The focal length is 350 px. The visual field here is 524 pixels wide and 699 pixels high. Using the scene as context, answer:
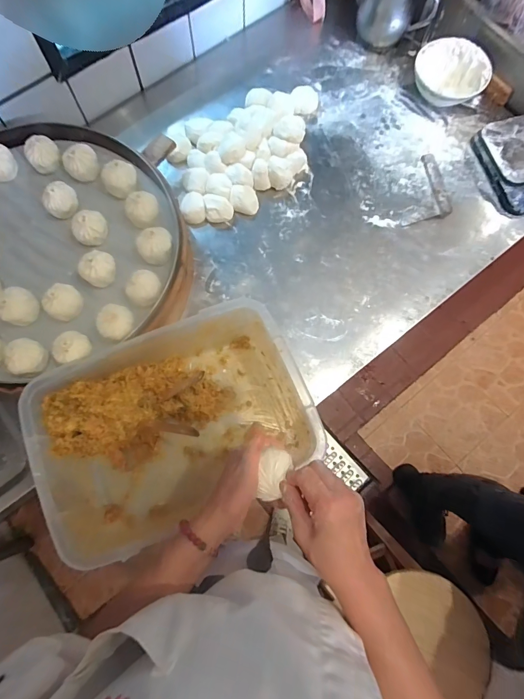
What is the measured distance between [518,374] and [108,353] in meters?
1.601

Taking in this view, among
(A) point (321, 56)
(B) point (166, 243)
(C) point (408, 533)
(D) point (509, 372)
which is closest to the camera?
(B) point (166, 243)

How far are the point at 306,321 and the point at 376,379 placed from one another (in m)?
0.899

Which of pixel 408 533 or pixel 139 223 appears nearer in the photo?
pixel 139 223

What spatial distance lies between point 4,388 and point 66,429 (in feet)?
0.519

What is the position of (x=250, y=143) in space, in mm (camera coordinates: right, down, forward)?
(-25, -427, 762)

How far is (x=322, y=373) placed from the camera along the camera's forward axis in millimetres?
672

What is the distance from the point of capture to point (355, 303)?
70.9 centimetres

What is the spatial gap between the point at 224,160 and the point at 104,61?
327mm

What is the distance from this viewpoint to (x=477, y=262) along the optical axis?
741 mm

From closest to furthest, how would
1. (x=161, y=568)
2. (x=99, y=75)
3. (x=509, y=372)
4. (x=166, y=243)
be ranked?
(x=161, y=568), (x=166, y=243), (x=99, y=75), (x=509, y=372)

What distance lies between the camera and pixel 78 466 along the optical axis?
0.567 metres

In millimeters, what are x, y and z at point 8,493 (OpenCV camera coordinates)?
(-451, 256, 599)

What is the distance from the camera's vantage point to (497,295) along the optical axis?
5.126ft

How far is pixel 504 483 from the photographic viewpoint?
1.378 meters

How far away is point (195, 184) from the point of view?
0.753 metres

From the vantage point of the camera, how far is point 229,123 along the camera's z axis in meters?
0.787

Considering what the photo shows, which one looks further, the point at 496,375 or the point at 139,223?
the point at 496,375

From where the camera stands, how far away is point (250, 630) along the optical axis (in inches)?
10.52

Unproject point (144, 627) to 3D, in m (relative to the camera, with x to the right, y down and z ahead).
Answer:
(-0.090, 0.212, 0.256)

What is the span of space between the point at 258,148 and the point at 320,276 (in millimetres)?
303

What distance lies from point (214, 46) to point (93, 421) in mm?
930

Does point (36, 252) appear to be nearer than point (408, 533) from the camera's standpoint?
Yes
